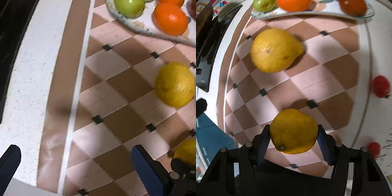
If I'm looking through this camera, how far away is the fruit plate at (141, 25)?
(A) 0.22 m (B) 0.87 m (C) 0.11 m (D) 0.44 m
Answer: A
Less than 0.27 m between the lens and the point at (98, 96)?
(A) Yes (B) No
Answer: A
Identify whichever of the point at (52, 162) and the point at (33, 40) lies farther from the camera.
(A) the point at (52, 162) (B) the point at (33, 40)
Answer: B
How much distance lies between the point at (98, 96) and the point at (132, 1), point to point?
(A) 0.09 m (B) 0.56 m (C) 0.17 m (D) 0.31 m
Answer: C
